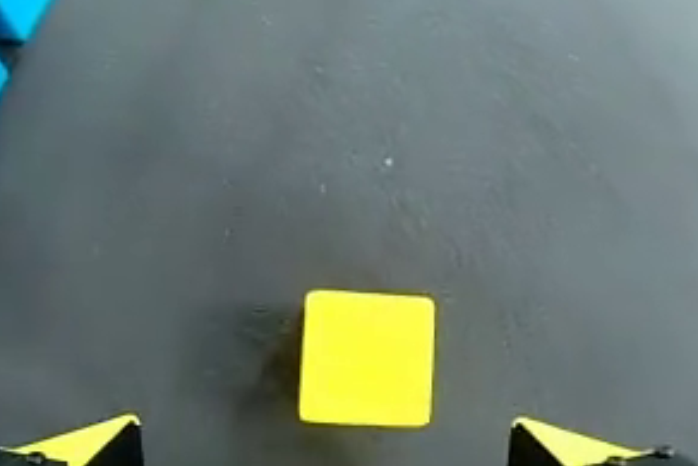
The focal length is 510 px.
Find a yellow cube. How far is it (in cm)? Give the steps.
Pixel: (365, 351)
Endpoints: (364, 423), (371, 293)
Apparent size = sqrt((371 - 364)^2 + (423 - 293)^2) = 130 px
Actual size ≈ 2.9 cm
Depth = focal length * actual size / apparent size = 510 * 2.9 / 130 = 11.4 cm
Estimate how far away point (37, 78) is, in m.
0.159
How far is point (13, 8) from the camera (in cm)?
14.8
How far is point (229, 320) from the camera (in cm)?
14.2
